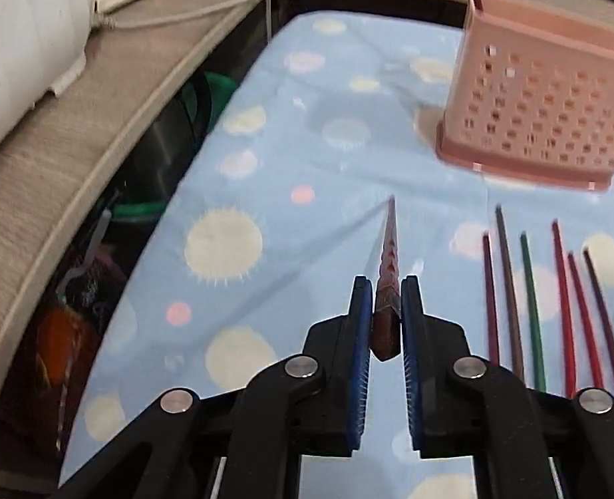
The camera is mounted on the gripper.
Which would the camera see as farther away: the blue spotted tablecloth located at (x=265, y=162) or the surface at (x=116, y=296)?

The surface at (x=116, y=296).

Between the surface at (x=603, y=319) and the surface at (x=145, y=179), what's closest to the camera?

The surface at (x=603, y=319).

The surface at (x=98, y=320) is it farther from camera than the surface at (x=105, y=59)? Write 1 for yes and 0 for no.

1

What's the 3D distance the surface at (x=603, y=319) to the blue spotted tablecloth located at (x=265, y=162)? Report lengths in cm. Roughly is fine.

31 cm.

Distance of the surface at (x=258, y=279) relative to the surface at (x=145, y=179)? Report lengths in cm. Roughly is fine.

35 cm.

